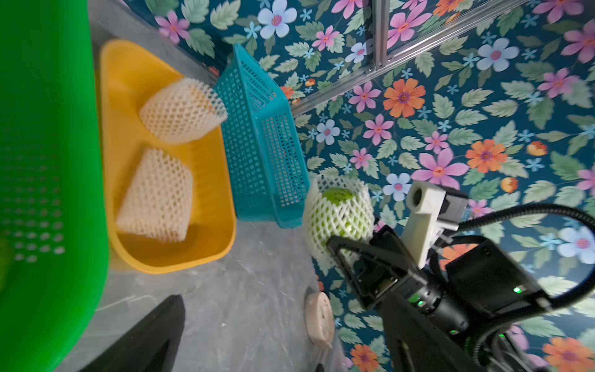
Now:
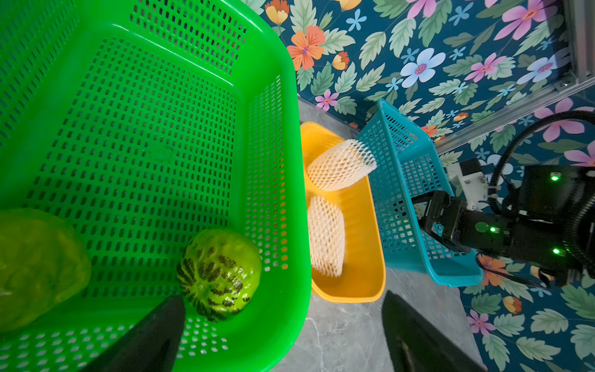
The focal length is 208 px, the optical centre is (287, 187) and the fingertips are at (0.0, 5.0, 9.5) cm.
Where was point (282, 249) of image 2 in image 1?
[55, 226]
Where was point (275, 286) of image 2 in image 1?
[44, 280]
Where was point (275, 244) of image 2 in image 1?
[45, 220]
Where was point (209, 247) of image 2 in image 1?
out of view
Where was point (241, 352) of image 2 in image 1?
out of view
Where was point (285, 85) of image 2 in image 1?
out of view
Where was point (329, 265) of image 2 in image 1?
[173, 231]
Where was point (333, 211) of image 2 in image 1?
[176, 168]
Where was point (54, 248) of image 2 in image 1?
out of view
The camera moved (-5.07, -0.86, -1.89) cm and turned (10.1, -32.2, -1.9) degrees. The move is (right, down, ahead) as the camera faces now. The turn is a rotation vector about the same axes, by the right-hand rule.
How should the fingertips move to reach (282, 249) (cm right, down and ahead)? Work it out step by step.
In image 1: (55, 226)
Lens distortion: small
With the camera's turn undone = (55, 226) rotated by (-10.1, 32.2, 1.9) degrees = (223, 243)
Shift in x = 223 - 282 = -59 px
Pixels from centre = 223 - 287 = -64 px
Depth = (focal length × move right - pixels from centre × move ahead) / shift = (208 × (-5.07) - (-64) × (-1.89)) / (-59) = (-1054.56 - 120.96) / (-59) = -1175.52 / (-59) = 19.9 cm
Right of the camera ≈ -0.5 cm
Down from the camera ≈ 5.6 cm
From the fingertips = (right, down, depth) - fingertips = (-0.5, 5.6, 19.9) - (0.0, 5.0, 9.5) = (-0.5, 0.6, 10.4) cm
Between the fingers? no
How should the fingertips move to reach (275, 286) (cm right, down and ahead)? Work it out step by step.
In image 1: (44, 280)
Lens distortion: small
With the camera's turn undone = (44, 280) rotated by (-10.1, 32.2, 1.9) degrees = (212, 282)
Shift in x = 212 - 275 = -63 px
Pixels from centre = 212 - 287 = -75 px
Depth = (focal length × move right - pixels from centre × move ahead) / shift = (208 × (-5.07) - (-75) × (-1.89)) / (-63) = (-1054.56 - 141.75) / (-63) = -1196.31 / (-63) = 19.0 cm
Right of the camera ≈ -1.1 cm
Down from the camera ≈ 8.4 cm
From the fingertips = (right, down, depth) - fingertips = (-1.1, 8.4, 19.0) - (0.0, 5.0, 9.5) = (-1.1, 3.4, 9.5) cm
Between the fingers? no
